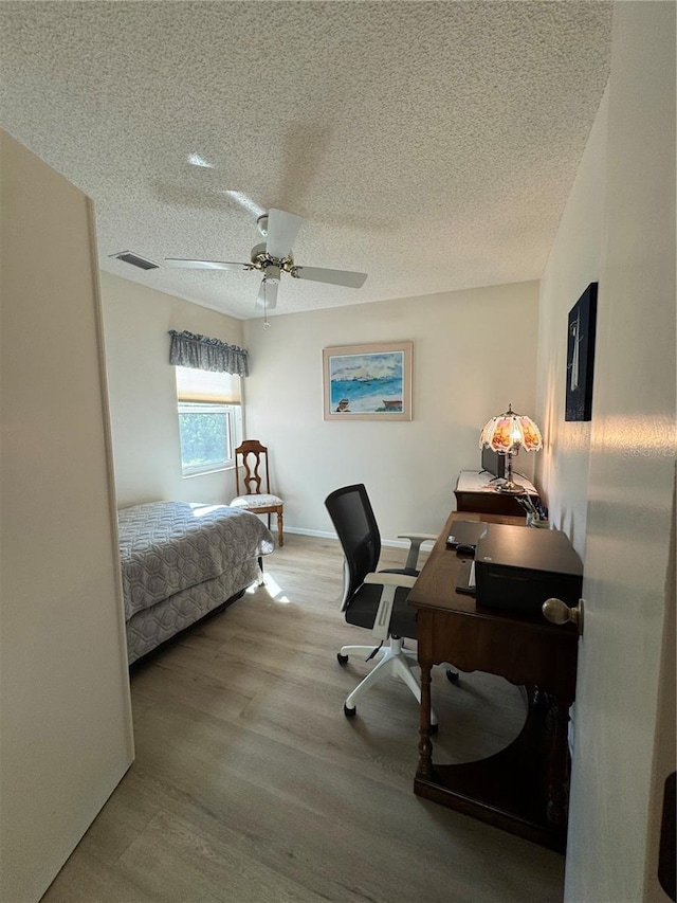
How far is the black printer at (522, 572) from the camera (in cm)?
117.5
